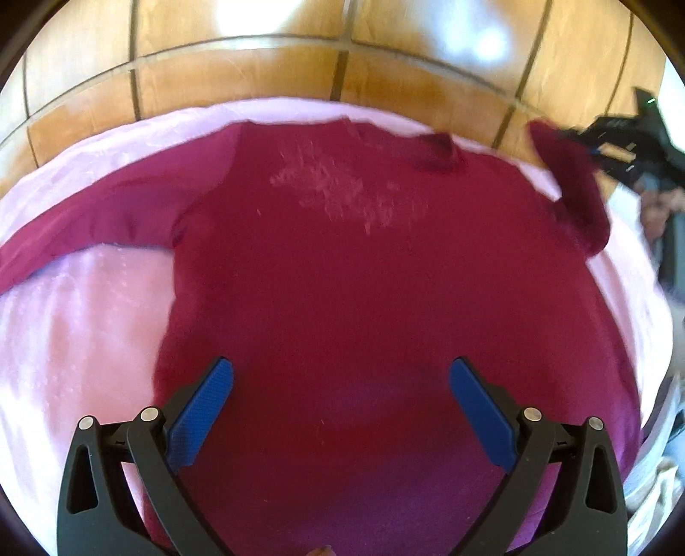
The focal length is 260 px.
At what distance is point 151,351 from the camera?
0.361ft

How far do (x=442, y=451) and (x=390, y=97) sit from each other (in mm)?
525

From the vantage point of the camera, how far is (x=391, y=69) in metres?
0.35

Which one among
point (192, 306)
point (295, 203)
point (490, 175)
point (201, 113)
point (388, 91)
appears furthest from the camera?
point (388, 91)

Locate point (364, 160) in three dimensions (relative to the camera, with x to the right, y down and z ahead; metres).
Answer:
(0.020, -0.113, 0.225)

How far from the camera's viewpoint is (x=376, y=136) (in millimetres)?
267

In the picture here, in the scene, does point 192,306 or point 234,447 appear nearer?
point 234,447

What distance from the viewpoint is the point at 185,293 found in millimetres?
128

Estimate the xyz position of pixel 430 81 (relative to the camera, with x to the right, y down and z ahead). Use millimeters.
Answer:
(167, -382, 374)

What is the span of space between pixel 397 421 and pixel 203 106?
532 millimetres

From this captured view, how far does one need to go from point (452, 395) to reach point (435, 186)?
18.2cm

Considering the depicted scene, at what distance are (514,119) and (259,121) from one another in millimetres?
553

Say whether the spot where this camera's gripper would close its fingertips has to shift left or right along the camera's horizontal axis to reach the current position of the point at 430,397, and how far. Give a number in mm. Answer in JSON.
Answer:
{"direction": "right", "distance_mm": 43}

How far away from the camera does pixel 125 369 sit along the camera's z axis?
99 mm

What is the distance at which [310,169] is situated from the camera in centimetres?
20.5

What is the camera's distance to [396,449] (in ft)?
0.33

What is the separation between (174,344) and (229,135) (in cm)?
20.1

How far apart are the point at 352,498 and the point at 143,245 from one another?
0.668 ft

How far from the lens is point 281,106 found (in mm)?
343

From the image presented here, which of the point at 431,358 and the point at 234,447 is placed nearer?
the point at 234,447

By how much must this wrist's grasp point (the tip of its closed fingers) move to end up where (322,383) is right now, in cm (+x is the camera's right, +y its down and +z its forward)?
(-0.9, 1.1, -1.8)

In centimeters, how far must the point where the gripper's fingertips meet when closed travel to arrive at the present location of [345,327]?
1.3

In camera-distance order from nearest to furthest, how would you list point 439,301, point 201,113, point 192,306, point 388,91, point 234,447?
point 234,447 < point 192,306 < point 439,301 < point 201,113 < point 388,91

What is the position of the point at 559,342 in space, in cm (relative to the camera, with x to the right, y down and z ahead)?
(16.1, 4.5, 14.4)

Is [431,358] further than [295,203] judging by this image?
No

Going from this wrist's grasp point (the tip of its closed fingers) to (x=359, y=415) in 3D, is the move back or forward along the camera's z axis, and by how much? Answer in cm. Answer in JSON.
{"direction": "back", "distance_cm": 2.3}

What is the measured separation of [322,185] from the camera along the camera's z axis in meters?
0.19
